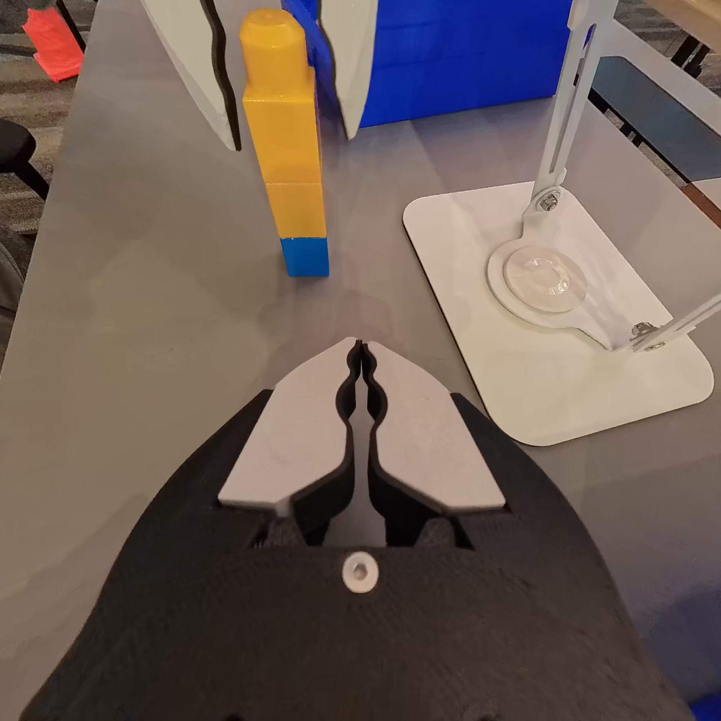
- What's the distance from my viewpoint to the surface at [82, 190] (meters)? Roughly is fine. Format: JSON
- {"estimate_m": 0.26}
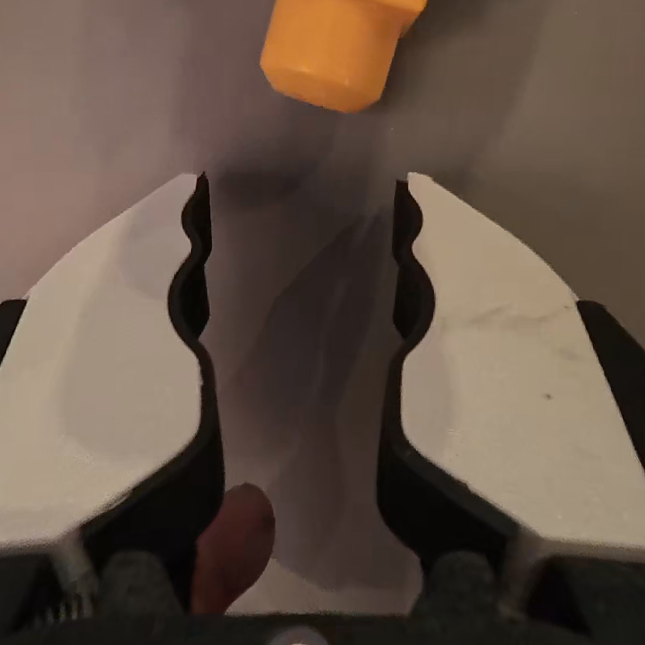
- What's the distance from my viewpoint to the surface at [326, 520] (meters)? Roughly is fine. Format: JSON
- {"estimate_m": 0.17}
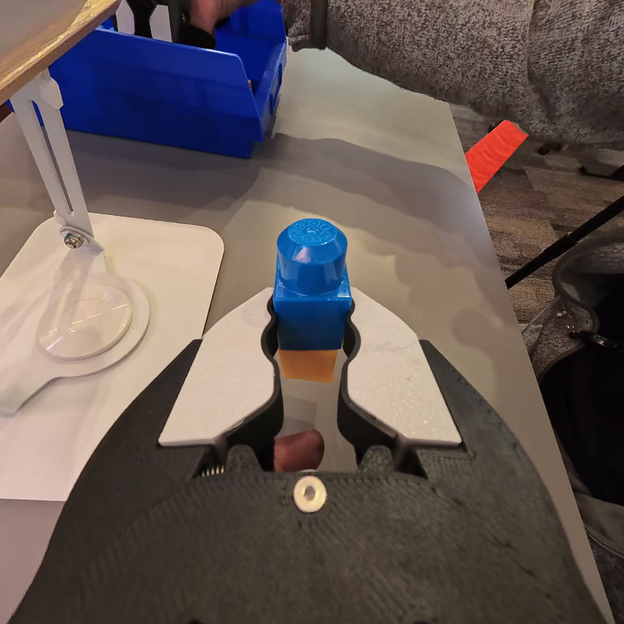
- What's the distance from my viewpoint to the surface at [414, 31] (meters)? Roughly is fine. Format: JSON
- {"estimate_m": 0.25}
